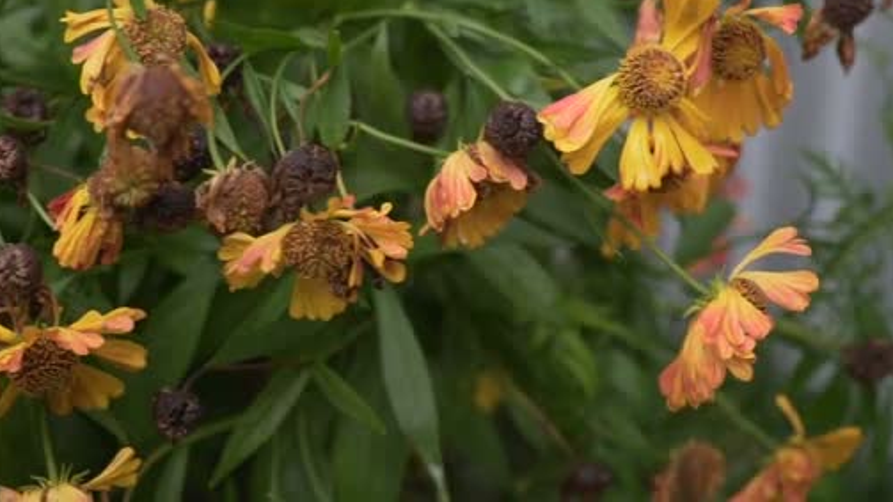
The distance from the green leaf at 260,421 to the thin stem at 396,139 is 7.9 centimeters.
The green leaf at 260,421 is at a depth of 55.6 centimeters.
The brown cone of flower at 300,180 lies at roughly 49.2 centimeters from the camera.
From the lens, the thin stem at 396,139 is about 52.8 centimeters away.
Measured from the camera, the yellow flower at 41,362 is 50.8 centimeters away.
